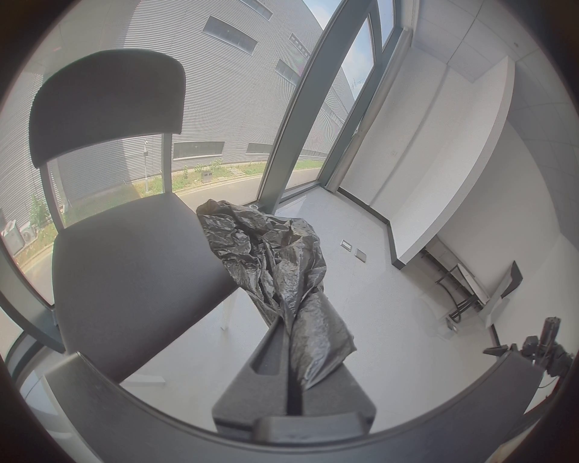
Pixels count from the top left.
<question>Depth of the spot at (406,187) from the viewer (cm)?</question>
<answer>206.7 centimeters</answer>
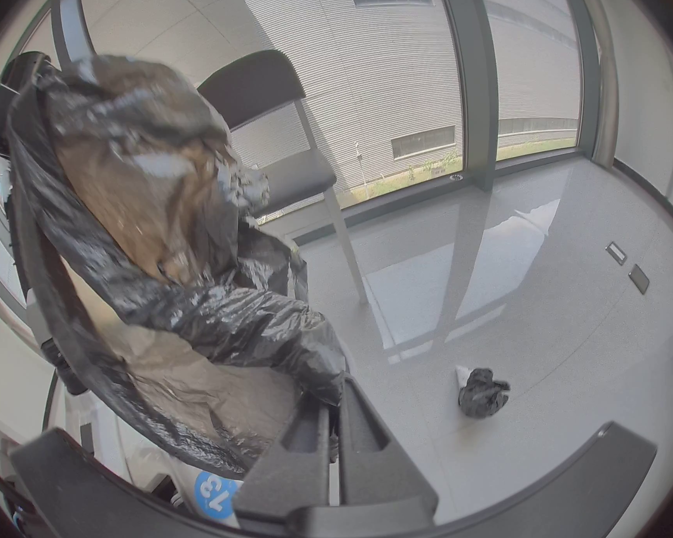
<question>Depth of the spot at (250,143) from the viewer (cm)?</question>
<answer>65.9 centimeters</answer>
